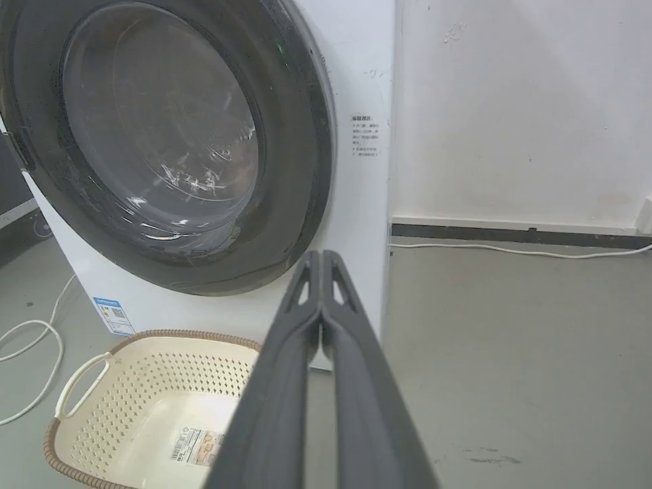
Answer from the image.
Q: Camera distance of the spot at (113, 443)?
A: 526 mm
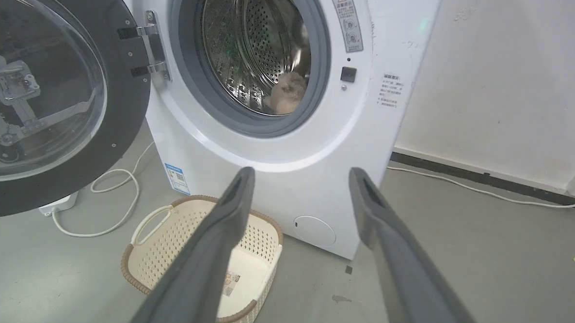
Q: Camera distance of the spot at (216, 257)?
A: 71 mm
